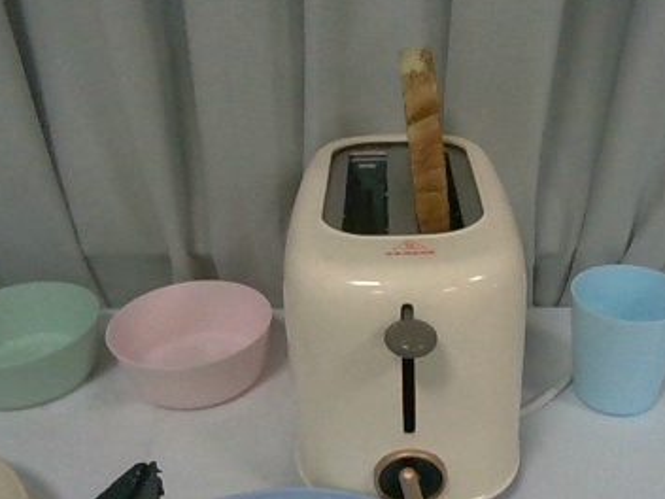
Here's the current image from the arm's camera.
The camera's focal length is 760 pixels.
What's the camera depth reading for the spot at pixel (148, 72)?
52 cm
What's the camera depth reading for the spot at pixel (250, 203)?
57 cm
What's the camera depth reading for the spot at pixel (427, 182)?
42 cm
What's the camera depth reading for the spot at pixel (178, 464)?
48 cm
